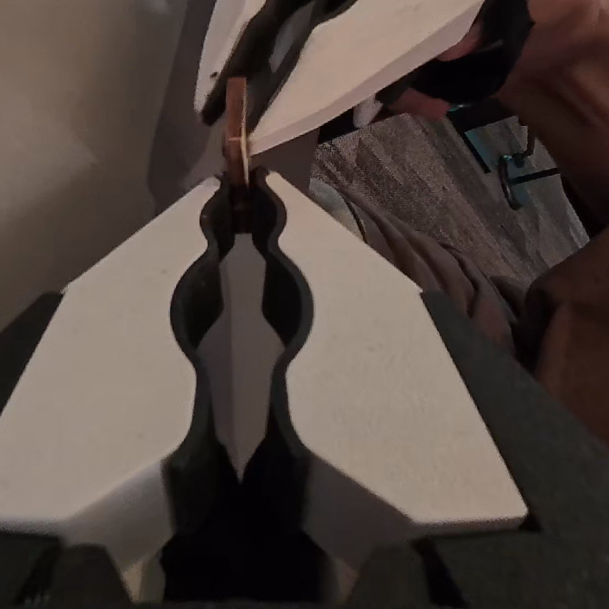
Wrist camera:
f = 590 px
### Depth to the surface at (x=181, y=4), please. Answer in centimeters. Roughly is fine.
About 17 centimeters from the camera.

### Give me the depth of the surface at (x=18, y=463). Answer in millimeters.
69 millimeters, roughly.

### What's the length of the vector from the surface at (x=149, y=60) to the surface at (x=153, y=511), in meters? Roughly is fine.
0.12 meters

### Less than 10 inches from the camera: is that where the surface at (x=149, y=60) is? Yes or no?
Yes

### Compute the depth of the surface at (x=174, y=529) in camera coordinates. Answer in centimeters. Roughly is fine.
Roughly 8 centimeters from the viewpoint.

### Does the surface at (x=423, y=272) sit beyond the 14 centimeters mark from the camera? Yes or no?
Yes

